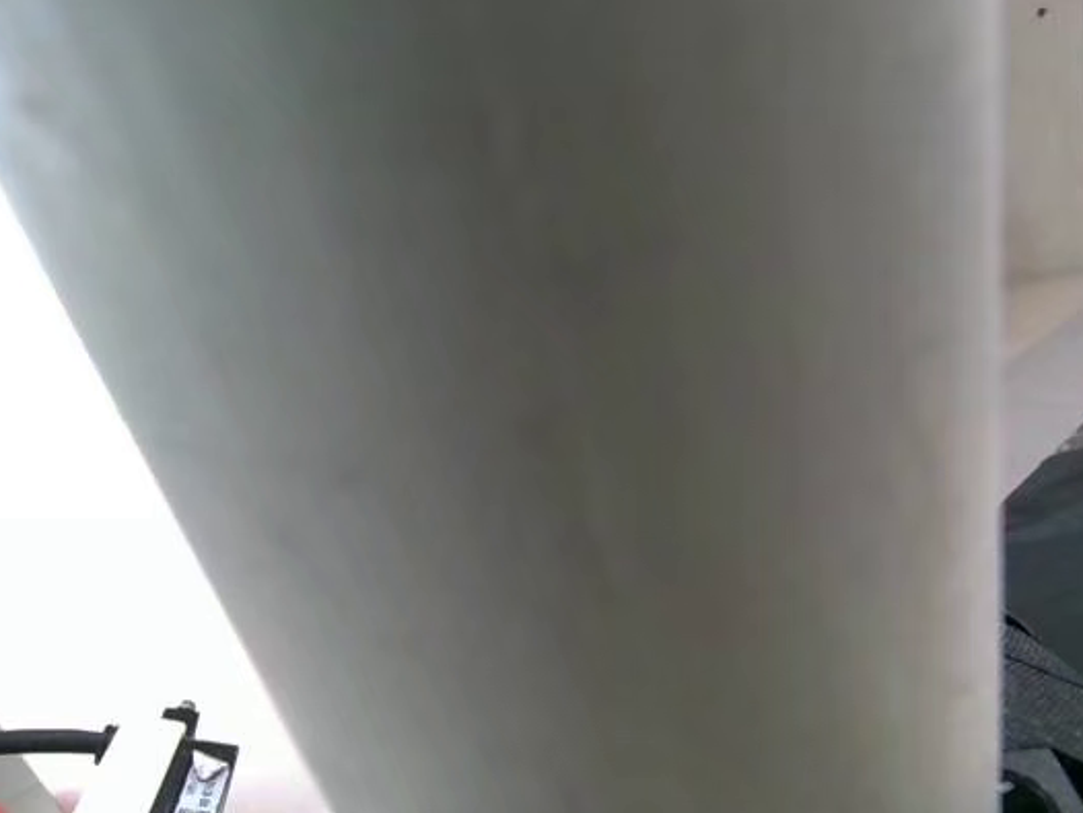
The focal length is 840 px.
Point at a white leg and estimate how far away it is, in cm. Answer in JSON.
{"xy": [637, 486], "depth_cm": 4.5}
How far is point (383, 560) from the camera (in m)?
0.049
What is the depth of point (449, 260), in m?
0.041
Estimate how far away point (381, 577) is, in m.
0.049
